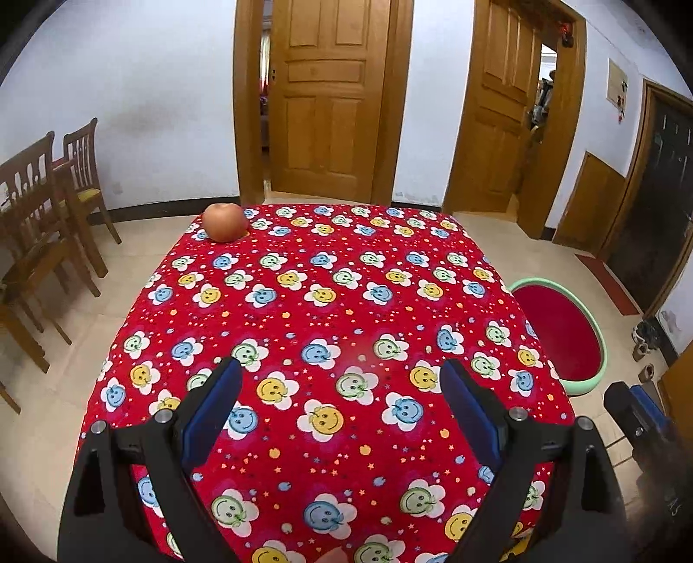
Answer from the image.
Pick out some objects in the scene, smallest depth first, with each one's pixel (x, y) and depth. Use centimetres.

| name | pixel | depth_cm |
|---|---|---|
| red floral tablecloth | [341, 322] | 29.6 |
| brown round ball | [222, 222] | 38.6 |

